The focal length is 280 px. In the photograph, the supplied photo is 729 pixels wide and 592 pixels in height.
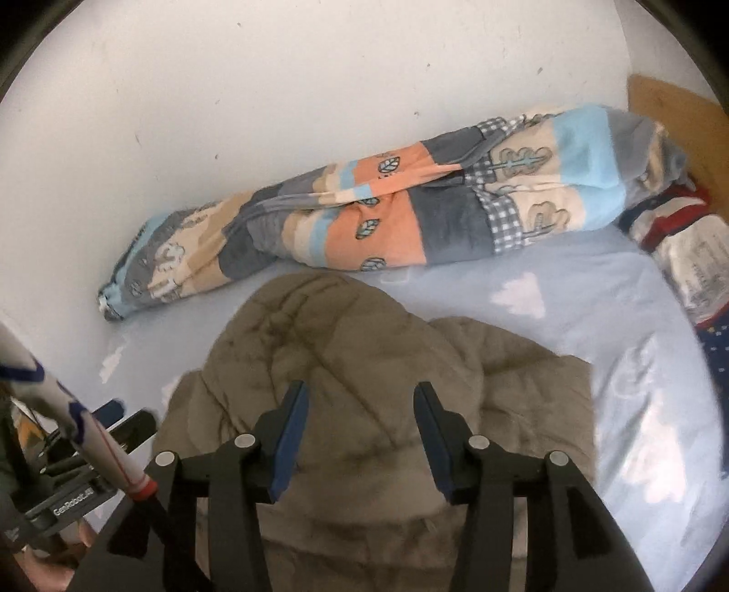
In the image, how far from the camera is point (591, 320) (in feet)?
0.97

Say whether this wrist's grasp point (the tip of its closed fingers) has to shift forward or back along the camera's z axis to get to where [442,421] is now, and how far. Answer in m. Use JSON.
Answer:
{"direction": "back", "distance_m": 0.043}

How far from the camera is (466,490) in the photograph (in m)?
0.06

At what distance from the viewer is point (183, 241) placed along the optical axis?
657 millimetres

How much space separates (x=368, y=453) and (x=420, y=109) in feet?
2.89

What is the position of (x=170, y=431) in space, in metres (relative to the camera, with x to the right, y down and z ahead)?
(-0.232, 0.144, 0.264)

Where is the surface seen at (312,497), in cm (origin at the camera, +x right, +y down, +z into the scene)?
(-3.7, 14.1, 18.1)

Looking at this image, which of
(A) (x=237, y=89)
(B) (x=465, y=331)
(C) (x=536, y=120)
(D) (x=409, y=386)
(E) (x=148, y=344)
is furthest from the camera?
(A) (x=237, y=89)

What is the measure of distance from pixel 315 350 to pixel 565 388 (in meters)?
0.24

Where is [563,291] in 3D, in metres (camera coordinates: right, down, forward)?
(0.313, -0.035, 0.348)

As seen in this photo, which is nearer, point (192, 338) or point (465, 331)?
point (465, 331)

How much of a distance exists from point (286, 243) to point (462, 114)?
0.67 m

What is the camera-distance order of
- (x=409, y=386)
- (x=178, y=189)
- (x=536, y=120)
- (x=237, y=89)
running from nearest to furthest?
1. (x=409, y=386)
2. (x=536, y=120)
3. (x=237, y=89)
4. (x=178, y=189)

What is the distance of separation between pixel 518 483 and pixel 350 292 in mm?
236

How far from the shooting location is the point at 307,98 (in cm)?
67.5

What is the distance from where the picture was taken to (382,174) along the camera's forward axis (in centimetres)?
52.0

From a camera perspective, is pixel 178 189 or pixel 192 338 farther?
pixel 178 189

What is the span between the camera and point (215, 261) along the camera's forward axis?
1.851ft

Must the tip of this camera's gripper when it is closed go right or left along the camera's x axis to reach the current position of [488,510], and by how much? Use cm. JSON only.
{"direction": "right", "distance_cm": 2.9}

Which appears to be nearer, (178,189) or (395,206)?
(395,206)

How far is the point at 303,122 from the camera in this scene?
0.74 meters

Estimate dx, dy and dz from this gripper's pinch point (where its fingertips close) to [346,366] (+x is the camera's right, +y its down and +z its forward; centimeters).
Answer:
(-1.3, 0.6, 9.8)

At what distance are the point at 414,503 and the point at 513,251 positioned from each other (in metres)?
0.42

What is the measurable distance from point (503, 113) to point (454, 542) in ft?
3.23

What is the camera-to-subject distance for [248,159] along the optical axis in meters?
0.84

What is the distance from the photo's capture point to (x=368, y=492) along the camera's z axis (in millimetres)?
179

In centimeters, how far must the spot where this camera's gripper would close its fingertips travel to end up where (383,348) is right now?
10.7
